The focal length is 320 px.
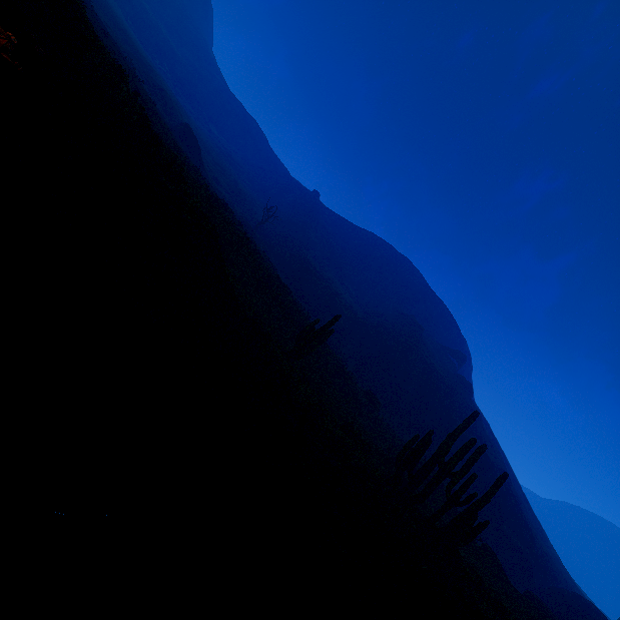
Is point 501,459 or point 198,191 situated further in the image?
point 501,459

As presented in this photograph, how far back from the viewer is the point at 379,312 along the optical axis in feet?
222

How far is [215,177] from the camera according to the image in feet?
197

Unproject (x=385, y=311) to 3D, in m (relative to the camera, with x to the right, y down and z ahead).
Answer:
(16.36, 0.21, 69.64)

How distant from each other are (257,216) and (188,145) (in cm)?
2067

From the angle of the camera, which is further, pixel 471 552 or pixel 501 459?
pixel 501 459

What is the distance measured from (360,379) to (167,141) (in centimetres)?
3488

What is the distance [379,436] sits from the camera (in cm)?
2774

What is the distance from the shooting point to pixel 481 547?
21615 millimetres

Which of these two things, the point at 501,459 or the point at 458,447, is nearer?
the point at 458,447

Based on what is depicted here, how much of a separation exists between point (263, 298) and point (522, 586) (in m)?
41.1

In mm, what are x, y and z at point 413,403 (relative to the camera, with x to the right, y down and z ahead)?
(15096, 13602, 46849)

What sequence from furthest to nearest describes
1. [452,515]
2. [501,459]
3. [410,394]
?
[501,459] → [410,394] → [452,515]

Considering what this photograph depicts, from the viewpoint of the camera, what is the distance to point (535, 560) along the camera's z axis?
38.6 metres

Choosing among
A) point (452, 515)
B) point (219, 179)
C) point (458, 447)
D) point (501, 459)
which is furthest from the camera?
point (219, 179)

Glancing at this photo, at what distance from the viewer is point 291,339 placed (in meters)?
25.8

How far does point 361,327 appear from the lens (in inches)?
2245

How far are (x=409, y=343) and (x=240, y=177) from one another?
5579cm

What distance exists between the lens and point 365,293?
246ft

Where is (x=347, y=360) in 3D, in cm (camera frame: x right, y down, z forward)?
(530, 712, 4558)

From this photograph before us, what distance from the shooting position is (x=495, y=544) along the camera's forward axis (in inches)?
1390

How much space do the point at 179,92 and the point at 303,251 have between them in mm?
55079

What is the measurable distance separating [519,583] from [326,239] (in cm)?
6698
